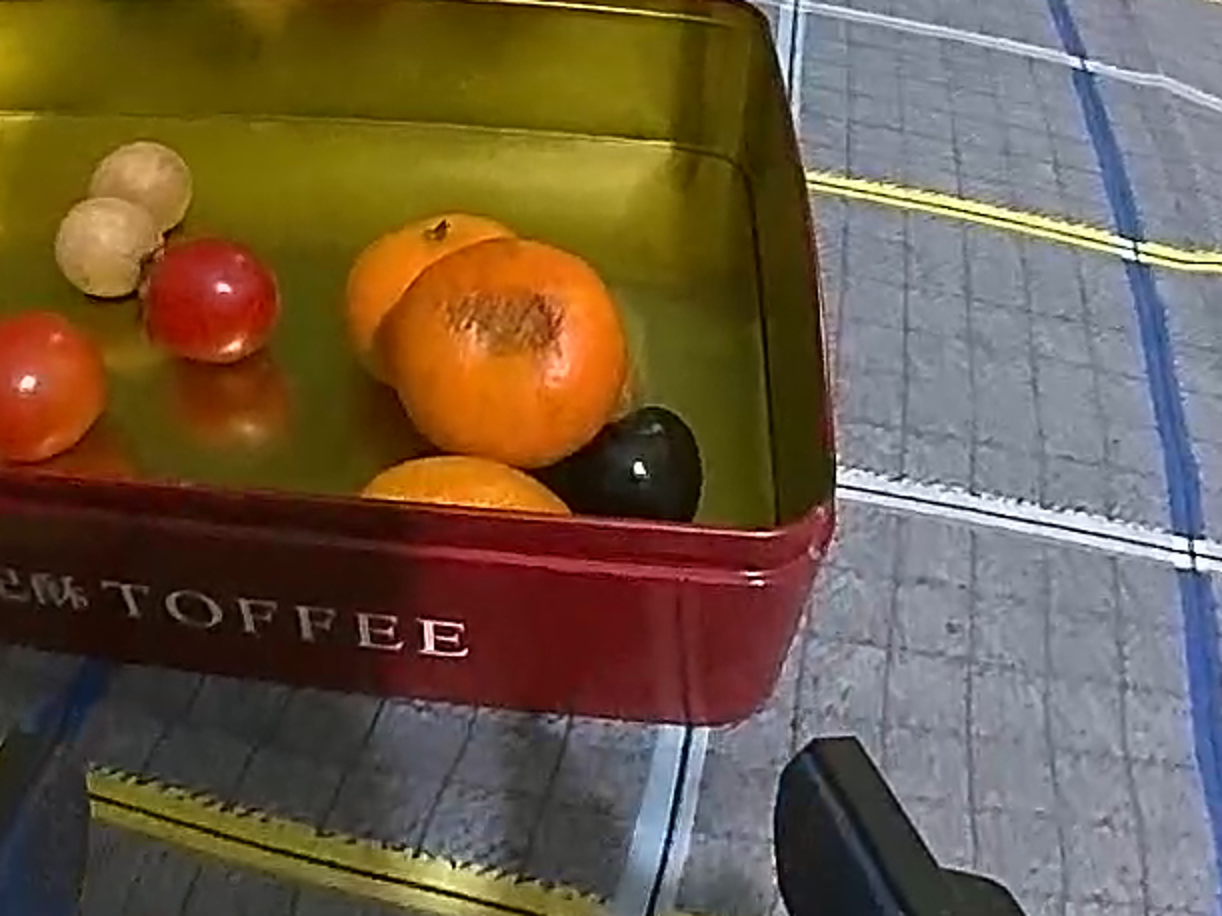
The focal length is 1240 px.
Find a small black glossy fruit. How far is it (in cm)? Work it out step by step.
Position in the image: (631, 465)
Edge pixels: (570, 456), (702, 467)
Size in pixels = √((702 - 570)² + (467 - 456)²) = 132 px
Real size ≈ 2.5 cm
Distance = focal length · real size / size in pixels = 1240 · 2.5 / 132 = 23.5 cm
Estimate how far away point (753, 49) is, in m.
0.28
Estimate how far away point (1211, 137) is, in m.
0.35
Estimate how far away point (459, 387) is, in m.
0.21
